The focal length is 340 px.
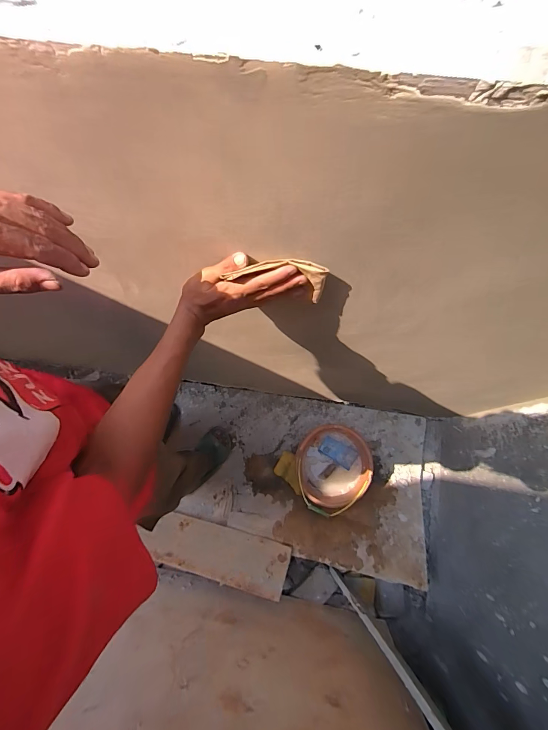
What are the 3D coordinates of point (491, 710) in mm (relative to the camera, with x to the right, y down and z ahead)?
(550, 876, 848)

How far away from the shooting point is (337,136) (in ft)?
0.875

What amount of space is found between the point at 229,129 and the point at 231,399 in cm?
121.8

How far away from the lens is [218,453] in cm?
139.3

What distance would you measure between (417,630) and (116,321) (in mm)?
1443

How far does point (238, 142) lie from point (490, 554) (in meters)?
1.209

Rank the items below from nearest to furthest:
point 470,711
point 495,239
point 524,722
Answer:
point 495,239
point 524,722
point 470,711

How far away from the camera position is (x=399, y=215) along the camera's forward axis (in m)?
0.336

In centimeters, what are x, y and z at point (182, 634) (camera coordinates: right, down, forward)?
(-25.6, 75.5, 94.6)

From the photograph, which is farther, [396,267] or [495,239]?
[396,267]

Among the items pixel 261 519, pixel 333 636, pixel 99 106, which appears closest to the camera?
pixel 99 106

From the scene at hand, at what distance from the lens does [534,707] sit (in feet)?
2.434

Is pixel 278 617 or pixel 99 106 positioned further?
pixel 278 617

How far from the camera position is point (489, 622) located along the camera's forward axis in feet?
3.007

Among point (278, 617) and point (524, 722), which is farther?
point (278, 617)

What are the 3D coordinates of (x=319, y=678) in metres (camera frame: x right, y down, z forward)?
(0.123, 0.838, 0.898)

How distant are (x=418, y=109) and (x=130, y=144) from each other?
0.240 meters

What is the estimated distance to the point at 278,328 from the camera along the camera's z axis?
0.711m

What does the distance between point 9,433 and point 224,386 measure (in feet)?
3.837

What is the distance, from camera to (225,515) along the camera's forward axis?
128.4cm

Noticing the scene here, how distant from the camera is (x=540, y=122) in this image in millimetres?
232

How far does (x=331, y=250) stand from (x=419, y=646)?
1.431 meters

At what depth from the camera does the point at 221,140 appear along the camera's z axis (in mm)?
286
